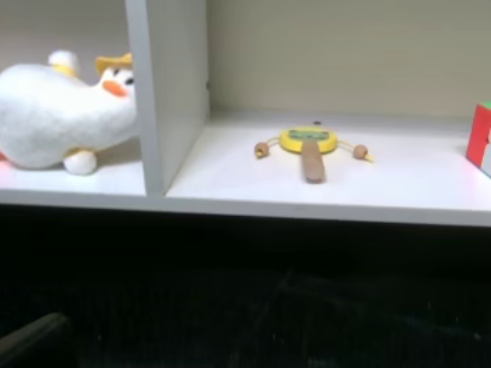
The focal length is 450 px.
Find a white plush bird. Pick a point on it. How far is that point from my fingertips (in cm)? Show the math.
Where the fingertips would meet: pixel (293, 326), depth ≈ 9.9 cm
White plush bird: pixel (60, 119), depth ≈ 31.3 cm
Ahead = object depth - fingertip depth = 31.3 - 9.9 = 21.4 cm
Right of the fingertips ≈ -16.1 cm
Down from the fingertips ≈ -7.7 cm
Straight-line distance = sqrt(ahead^2 + right^2 + down^2) = sqrt(21.4^2 + (-16.1)^2 + (-7.7)^2) = 27.9 cm
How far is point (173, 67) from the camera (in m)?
0.32
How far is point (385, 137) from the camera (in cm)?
43.0
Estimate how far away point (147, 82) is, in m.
0.28
